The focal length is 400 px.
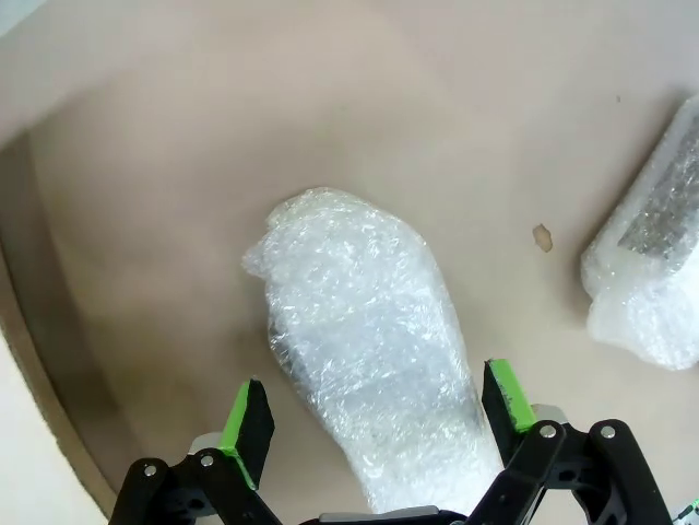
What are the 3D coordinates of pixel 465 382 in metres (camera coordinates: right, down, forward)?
(0.040, 0.039, 0.127)

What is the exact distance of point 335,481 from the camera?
0.22 meters

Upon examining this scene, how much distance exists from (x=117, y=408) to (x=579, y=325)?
29.0cm

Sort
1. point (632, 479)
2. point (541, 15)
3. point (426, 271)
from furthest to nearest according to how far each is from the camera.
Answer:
1. point (541, 15)
2. point (426, 271)
3. point (632, 479)

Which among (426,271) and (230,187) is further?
(230,187)

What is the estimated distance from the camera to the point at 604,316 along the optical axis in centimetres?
16.2

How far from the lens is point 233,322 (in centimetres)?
20.1

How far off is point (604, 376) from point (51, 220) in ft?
1.17

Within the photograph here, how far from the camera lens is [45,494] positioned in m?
0.10

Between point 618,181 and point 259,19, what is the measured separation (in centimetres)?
21.6

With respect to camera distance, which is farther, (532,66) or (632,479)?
(532,66)

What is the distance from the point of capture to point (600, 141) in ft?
0.60

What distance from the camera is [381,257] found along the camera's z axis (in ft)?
0.38

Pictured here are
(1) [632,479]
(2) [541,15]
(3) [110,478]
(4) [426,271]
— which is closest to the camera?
(1) [632,479]

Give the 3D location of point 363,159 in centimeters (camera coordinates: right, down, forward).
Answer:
(0.7, -5.2, 18.5)

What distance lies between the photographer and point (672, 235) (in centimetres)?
13.3

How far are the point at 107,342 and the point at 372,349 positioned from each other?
173 millimetres

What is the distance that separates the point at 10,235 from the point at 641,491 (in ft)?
1.05

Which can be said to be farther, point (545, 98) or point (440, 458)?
point (545, 98)

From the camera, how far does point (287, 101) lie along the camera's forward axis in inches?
7.06

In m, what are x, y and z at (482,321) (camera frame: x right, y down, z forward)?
(0.071, 0.029, 0.202)

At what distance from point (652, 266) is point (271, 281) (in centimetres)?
15.5

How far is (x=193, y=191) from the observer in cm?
18.7
